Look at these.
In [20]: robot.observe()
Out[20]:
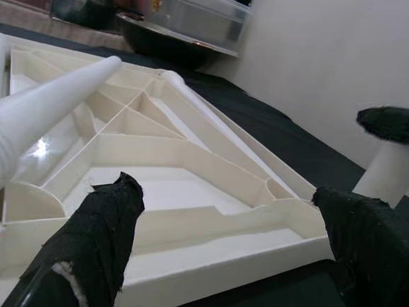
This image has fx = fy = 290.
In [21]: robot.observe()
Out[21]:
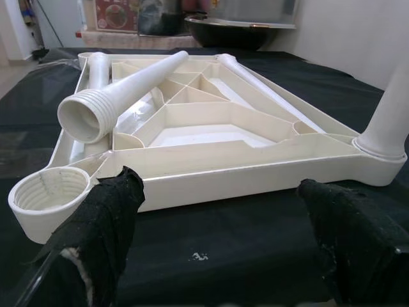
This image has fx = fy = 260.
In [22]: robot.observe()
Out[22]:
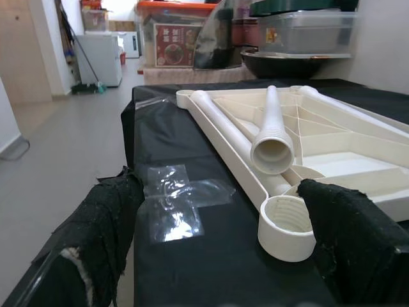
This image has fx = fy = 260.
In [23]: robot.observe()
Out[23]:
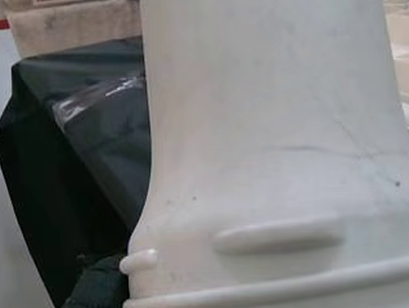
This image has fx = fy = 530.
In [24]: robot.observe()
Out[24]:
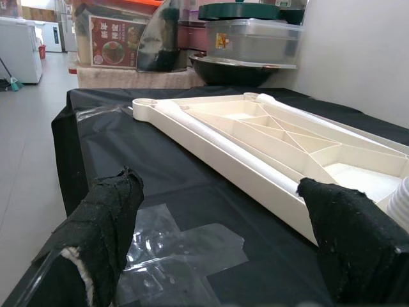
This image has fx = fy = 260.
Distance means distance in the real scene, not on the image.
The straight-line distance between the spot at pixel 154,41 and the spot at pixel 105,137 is 0.764 metres.
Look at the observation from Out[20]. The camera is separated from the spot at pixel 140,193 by 0.100 metres.
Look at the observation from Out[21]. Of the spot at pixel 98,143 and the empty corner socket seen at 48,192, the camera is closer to the empty corner socket seen at 48,192.
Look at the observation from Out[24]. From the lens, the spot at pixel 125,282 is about 0.206 metres away.
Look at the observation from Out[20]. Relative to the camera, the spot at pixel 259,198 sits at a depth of 0.272 metres.
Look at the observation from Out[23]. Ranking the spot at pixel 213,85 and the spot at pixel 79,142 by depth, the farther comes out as the spot at pixel 79,142.
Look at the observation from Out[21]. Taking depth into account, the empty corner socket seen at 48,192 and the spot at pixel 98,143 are 0.073 metres apart.
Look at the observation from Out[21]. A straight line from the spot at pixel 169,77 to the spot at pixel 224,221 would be 0.329 metres long.
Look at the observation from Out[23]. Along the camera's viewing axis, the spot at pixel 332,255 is 0.059 metres out.
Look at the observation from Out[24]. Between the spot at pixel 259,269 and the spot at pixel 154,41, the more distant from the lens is the spot at pixel 154,41.
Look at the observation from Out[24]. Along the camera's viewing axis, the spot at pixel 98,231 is 0.065 metres out.
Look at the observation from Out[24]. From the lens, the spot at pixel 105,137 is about 0.441 metres away.
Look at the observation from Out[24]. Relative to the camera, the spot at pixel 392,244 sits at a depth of 0.060 metres.
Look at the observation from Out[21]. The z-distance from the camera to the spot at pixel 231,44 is 0.899 metres.
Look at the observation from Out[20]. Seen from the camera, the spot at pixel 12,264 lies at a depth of 0.140 metres.
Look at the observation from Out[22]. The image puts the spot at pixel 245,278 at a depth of 0.206 metres.
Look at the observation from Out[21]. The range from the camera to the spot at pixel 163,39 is 1.125 metres.
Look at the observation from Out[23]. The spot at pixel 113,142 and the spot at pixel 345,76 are 0.381 metres apart.
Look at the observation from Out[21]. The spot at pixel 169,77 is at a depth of 0.466 metres.
